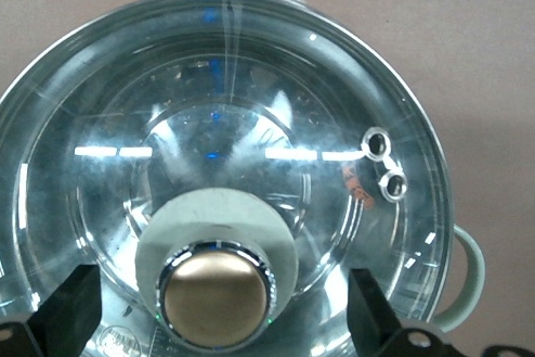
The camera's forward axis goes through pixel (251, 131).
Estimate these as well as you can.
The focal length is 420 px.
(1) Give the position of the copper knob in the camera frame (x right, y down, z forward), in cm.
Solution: (-1.2, 5.8, 14.5)
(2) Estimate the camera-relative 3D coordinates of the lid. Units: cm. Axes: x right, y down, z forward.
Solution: (-1.2, -1.2, 20.4)
